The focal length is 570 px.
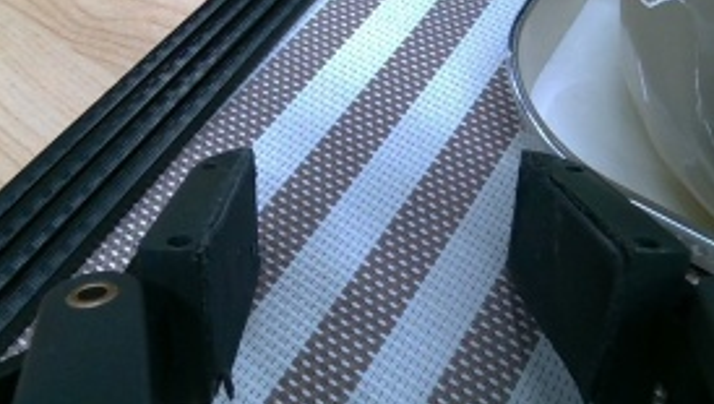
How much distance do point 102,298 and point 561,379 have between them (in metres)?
0.08

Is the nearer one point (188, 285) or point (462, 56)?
point (188, 285)

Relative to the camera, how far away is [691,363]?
0.217ft

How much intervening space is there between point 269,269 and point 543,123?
56mm

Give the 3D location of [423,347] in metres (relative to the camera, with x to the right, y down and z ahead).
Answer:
(0.012, 0.026, 0.102)

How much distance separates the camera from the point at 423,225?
0.11 metres

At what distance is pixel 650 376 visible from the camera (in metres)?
0.07

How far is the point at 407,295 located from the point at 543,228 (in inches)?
1.23

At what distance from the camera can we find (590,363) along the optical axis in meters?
0.07

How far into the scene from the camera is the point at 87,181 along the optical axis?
0.370 feet

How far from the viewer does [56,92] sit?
126mm

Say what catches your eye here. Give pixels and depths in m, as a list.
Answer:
- black chopsticks (142, 87): 0.124 m
- striped placemat (415, 204): 0.116 m

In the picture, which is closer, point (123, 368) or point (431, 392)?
point (123, 368)

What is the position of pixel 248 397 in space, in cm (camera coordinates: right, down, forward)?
(-1.9, 3.3, 9.8)

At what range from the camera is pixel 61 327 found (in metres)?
0.06

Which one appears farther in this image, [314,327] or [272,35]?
[272,35]

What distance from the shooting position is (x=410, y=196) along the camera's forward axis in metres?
0.12

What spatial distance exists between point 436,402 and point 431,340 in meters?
0.01
